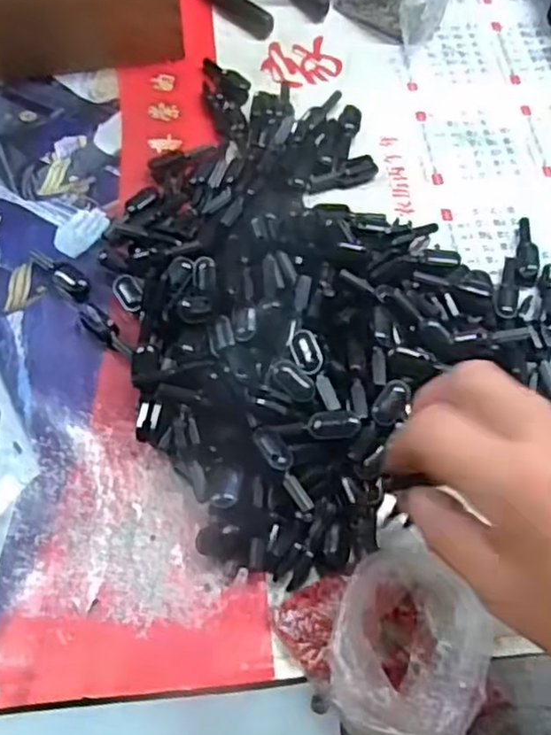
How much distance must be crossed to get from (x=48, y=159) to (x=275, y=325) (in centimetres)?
19.5

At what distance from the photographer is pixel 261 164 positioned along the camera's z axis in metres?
0.41

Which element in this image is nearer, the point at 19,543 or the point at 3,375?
the point at 19,543

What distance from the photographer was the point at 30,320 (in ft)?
1.26

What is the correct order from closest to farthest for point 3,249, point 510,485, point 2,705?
point 510,485, point 2,705, point 3,249

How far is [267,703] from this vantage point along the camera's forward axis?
284mm

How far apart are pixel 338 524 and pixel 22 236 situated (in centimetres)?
24.8

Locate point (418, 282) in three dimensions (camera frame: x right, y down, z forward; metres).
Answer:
(0.076, -0.044, 0.370)

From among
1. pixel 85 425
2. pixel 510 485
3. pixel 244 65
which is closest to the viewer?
pixel 510 485

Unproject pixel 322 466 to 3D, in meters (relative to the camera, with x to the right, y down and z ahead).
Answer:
(0.021, 0.045, 0.318)

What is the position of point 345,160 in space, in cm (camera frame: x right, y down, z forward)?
(4.3, -12.8, 43.6)

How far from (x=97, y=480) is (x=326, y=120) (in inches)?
10.51

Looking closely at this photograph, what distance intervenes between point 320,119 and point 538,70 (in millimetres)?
165

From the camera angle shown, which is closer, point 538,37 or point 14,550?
point 14,550

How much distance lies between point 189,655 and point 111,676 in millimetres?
34

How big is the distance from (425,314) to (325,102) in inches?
7.20

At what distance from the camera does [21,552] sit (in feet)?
1.05

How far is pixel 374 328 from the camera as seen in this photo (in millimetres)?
342

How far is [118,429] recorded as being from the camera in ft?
1.15

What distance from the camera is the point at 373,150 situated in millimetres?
446

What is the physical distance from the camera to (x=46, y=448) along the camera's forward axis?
345 millimetres

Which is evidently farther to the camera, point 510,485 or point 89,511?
point 89,511

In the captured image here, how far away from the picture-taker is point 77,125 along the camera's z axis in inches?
17.72
